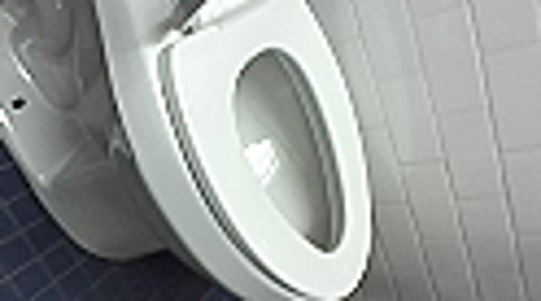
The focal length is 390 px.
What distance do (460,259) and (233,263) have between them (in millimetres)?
481

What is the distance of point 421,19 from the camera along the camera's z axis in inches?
23.03

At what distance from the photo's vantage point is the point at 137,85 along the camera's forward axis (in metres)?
0.379

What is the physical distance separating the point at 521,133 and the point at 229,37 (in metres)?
0.448

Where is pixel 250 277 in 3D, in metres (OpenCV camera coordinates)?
(-0.022, 0.146, 0.442)

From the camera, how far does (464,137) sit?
2.015 feet

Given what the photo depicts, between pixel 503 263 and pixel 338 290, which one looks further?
pixel 503 263

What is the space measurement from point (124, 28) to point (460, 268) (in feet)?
2.220

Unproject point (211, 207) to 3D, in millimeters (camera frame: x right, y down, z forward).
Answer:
(-60, 59, 399)

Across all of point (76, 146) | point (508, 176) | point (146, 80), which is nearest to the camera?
point (146, 80)

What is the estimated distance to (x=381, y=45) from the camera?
0.628m

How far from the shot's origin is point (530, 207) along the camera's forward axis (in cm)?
60.2

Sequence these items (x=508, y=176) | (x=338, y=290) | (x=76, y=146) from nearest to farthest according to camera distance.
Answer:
(x=338, y=290), (x=508, y=176), (x=76, y=146)

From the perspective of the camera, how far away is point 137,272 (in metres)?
0.794

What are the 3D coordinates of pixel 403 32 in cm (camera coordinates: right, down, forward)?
(20.4, -18.0, 60.4)

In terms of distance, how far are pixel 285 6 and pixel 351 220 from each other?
32.0cm

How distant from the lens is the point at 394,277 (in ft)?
2.575

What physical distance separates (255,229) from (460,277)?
501mm

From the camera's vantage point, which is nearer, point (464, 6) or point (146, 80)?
point (146, 80)

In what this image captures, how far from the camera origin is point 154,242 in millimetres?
670

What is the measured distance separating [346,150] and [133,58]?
1.121 ft

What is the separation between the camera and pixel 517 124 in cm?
56.9

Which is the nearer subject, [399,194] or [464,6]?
[464,6]
